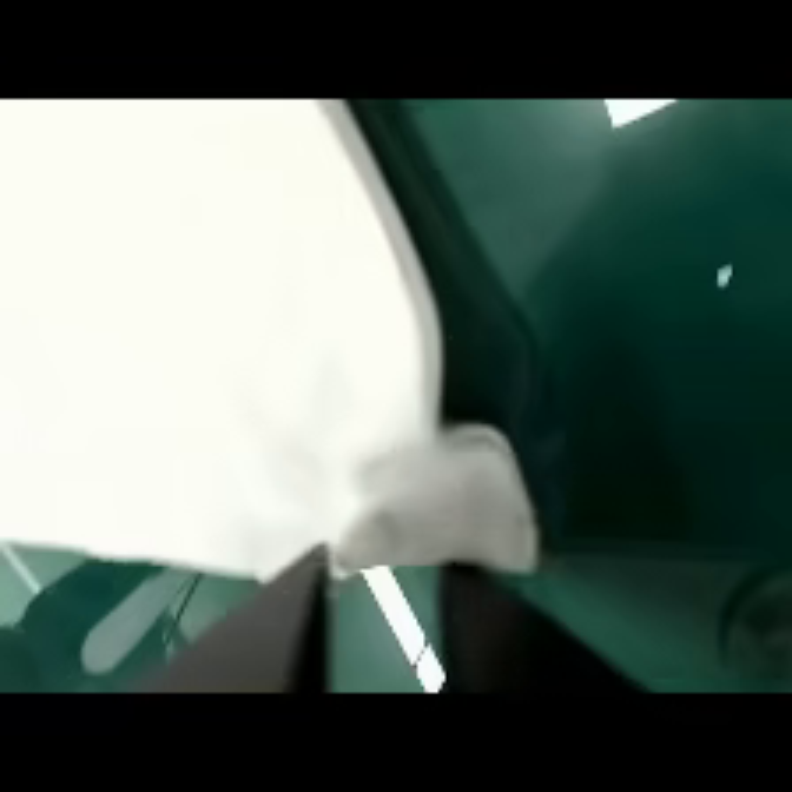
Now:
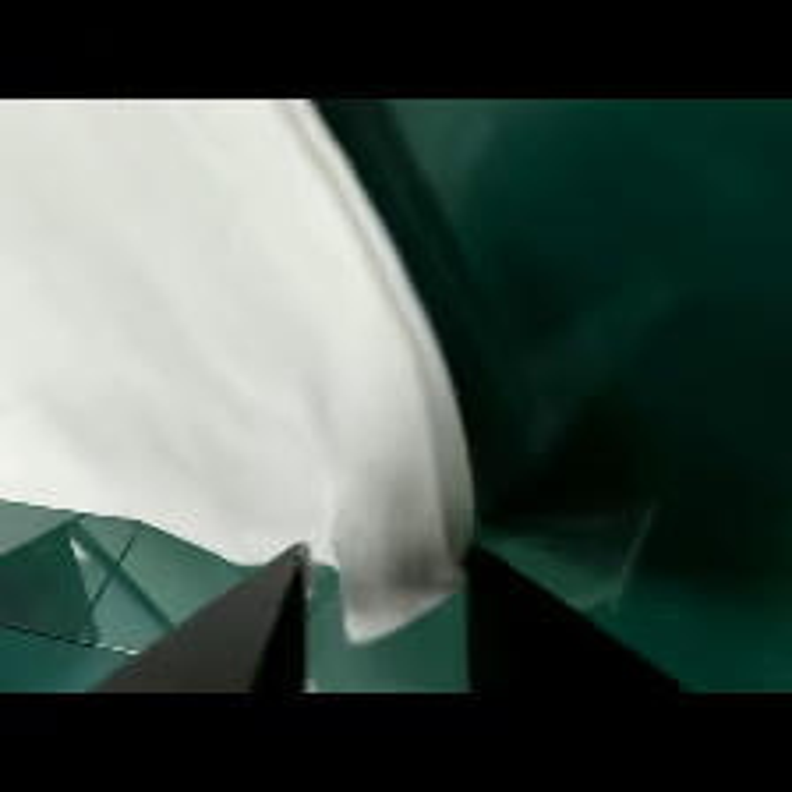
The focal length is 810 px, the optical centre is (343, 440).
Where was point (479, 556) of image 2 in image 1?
on the gripper
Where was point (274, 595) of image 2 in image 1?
on the gripper
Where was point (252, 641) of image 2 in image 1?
on the gripper
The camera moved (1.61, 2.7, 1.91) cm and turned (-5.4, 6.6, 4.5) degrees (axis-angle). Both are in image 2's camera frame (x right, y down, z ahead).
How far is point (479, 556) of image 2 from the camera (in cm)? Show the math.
In image 1: it moves with the camera, so can't triangulate
Depth by eye ≈ 15.5 cm
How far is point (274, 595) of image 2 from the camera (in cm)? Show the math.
In image 1: it moves with the camera, so can't triangulate
Depth by eye ≈ 13.8 cm
